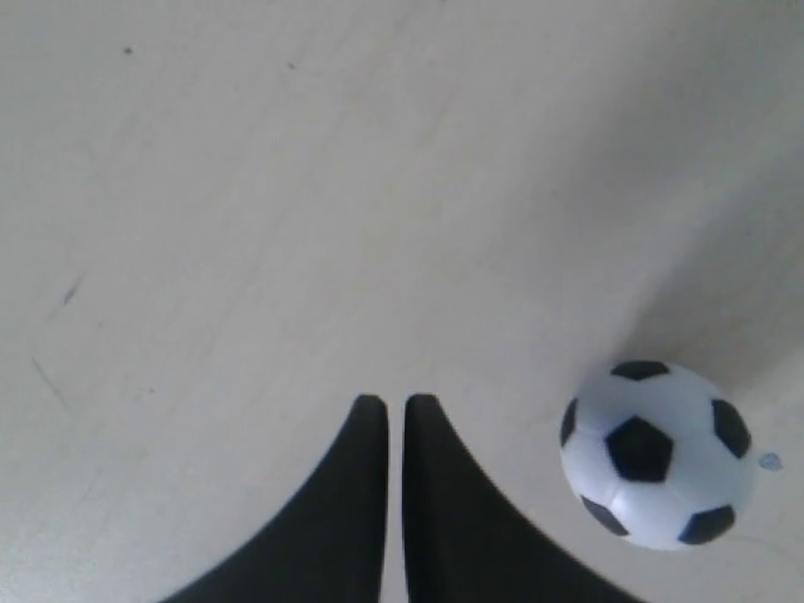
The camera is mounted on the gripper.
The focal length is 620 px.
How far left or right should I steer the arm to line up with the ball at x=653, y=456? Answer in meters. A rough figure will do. Should be 0.04m to the right.
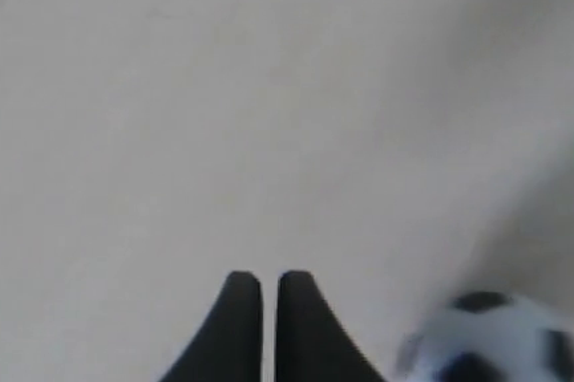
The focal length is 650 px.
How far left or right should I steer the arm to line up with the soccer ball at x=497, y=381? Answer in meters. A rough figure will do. Should be 0.04m to the right.
